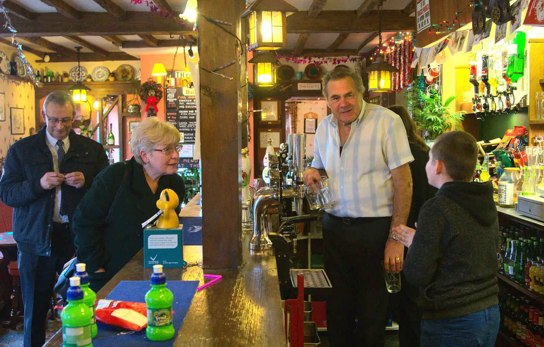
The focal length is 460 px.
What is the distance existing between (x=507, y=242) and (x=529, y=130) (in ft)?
3.88

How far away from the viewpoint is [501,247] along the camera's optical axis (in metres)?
3.48

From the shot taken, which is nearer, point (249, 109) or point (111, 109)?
point (249, 109)

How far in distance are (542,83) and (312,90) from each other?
5675mm

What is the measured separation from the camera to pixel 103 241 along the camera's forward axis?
2244 mm

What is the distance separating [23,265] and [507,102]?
4.36 metres

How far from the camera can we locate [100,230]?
2.24 meters

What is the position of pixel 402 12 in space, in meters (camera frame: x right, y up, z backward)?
(1.85, 2.29, -6.47)

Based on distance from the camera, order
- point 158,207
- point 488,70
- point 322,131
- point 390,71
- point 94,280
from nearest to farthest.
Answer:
point 158,207 < point 94,280 < point 322,131 < point 488,70 < point 390,71

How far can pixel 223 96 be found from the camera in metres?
1.86

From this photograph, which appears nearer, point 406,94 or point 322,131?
point 322,131

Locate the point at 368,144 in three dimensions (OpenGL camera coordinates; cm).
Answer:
(51, 15, -241)

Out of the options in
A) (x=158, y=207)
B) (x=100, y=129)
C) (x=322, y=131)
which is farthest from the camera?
(x=100, y=129)

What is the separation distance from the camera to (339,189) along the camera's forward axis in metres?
2.47

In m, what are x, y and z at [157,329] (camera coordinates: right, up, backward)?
(-0.30, -0.42, -1.22)

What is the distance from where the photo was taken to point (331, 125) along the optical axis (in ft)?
8.53

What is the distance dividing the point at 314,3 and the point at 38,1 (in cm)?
377

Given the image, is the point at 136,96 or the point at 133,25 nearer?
the point at 133,25

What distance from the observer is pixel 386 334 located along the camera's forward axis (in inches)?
150

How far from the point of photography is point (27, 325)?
9.51ft

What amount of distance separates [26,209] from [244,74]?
1949 mm

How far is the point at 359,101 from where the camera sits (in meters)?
2.45

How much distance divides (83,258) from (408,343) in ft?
7.13
